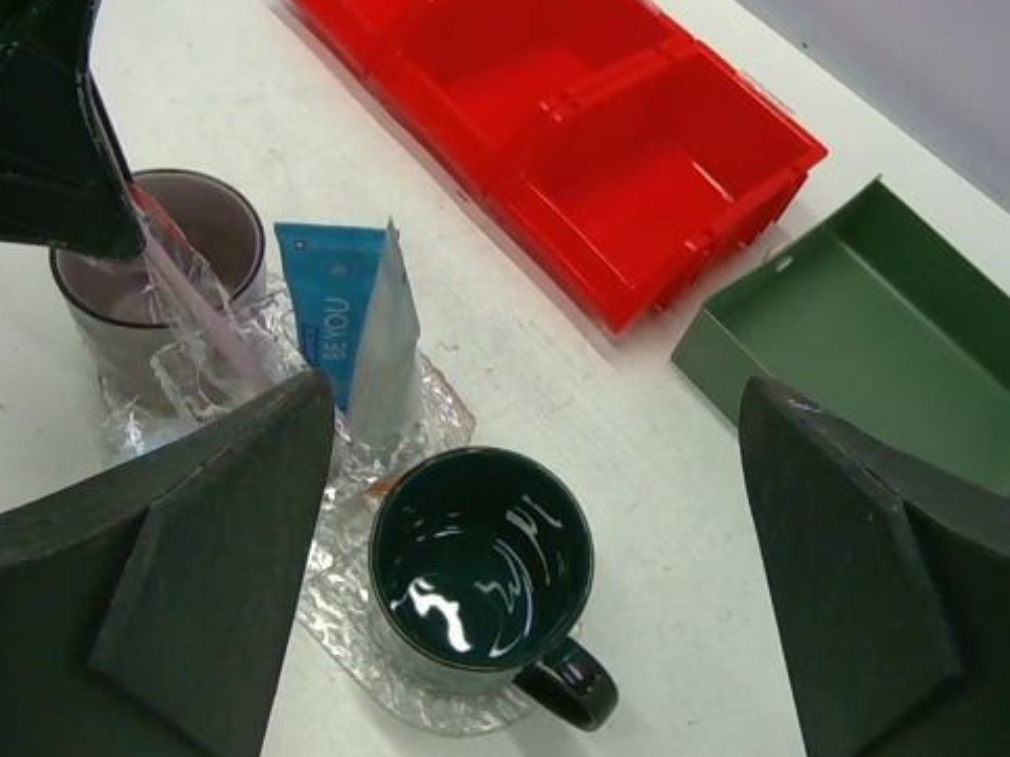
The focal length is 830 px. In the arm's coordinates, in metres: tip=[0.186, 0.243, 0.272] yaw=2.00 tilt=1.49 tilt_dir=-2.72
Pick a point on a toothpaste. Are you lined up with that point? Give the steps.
Toothpaste: at (383, 339)
Going straight down, the gripper lands at: (425, 676)
Gap right in the picture ~ -0.033 m
Gap up in the picture ~ 0.087 m
Picture right, in the arm's axes = (cos(yaw), sin(yaw)) = (cos(2.00), sin(2.00)) = (-0.416, 0.909)
Picture up, in the arm's axes = (-sin(yaw), cos(yaw)) = (-0.909, -0.416)
Move = gap right * picture right + gap up * picture up = -0.033 * (-0.416, 0.909) + 0.087 * (-0.909, -0.416) = (-0.065, -0.066) m
New position = tip + move = (0.186, 0.243) + (-0.065, -0.066) = (0.121, 0.177) m
Length of the move = sqrt((-0.065)**2 + (-0.066)**2) = 0.093 m
Lined up (within 0.02 m)? 0.093 >= 0.02, so no
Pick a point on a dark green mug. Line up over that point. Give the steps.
Dark green mug: at (486, 576)
Going straight down, the gripper lands at: (425, 676)
Gap right in the picture ~ 0.024 m
Gap up in the picture ~ 0.046 m
Picture right, in the arm's axes = (cos(yaw), sin(yaw)) = (cos(2.00), sin(2.00)) = (-0.416, 0.909)
Picture up, in the arm's axes = (-sin(yaw), cos(yaw)) = (-0.909, -0.416)
Move = gap right * picture right + gap up * picture up = 0.024 * (-0.416, 0.909) + 0.046 * (-0.909, -0.416) = (-0.052, 0.003) m
New position = tip + move = (0.186, 0.243) + (-0.052, 0.003) = (0.134, 0.246) m
Length of the move = sqrt((-0.052)**2 + 0.003**2) = 0.052 m
Lined up already (within 0.02 m)? 0.052 >= 0.02, so no
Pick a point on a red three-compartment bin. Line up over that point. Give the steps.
Red three-compartment bin: at (555, 105)
Going straight down, the gripper lands at: (425, 676)
Gap right in the picture ~ 0.043 m
Gap up in the picture ~ 0.300 m
Picture right, in the arm's axes = (cos(yaw), sin(yaw)) = (cos(2.00), sin(2.00)) = (-0.416, 0.909)
Picture up, in the arm's axes = (-sin(yaw), cos(yaw)) = (-0.909, -0.416)
Move = gap right * picture right + gap up * picture up = 0.043 * (-0.416, 0.909) + 0.300 * (-0.909, -0.416) = (-0.291, -0.086) m
New position = tip + move = (0.186, 0.243) + (-0.291, -0.086) = (-0.105, 0.157) m
Length of the move = sqrt((-0.291)**2 + (-0.086)**2) = 0.303 m
Lined up already (within 0.02 m)? 0.303 >= 0.02, so no
